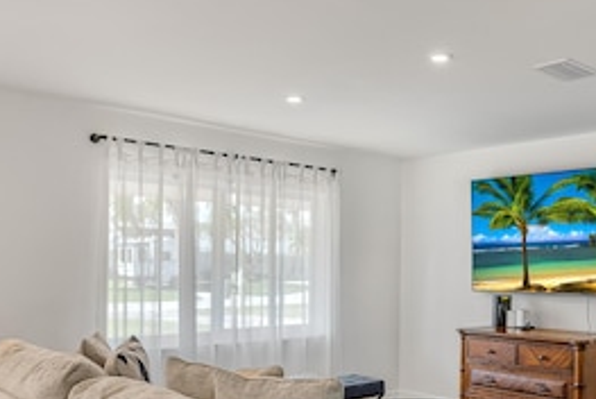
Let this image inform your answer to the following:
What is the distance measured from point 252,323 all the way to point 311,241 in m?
0.89

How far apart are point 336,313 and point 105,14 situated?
3.35m

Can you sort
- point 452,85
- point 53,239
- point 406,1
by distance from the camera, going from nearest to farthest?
point 406,1
point 452,85
point 53,239

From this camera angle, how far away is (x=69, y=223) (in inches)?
185

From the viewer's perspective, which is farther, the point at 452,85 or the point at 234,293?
the point at 234,293

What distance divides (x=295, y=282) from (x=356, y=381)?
110 cm

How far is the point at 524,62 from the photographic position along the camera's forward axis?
328 centimetres

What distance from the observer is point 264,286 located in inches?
211

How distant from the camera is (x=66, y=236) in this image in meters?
4.70

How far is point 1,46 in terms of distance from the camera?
371cm

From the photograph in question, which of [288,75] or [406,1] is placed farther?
[288,75]

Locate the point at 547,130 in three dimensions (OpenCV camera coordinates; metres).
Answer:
(1.89, -0.53, 4.79)

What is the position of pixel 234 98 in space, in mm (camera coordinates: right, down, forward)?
(-352, -617, 4448)

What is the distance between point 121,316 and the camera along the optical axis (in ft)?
15.6

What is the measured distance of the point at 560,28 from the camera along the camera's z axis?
281cm

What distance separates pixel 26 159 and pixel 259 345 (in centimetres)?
204

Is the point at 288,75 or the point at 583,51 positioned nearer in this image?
the point at 583,51

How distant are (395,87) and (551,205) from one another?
1.79 meters

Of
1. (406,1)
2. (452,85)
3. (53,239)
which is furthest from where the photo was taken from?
(53,239)

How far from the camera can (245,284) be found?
527cm

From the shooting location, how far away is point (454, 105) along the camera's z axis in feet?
13.9

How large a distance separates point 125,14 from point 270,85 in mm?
1111

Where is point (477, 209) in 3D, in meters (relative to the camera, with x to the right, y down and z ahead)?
(1.54, 0.09, 5.48)
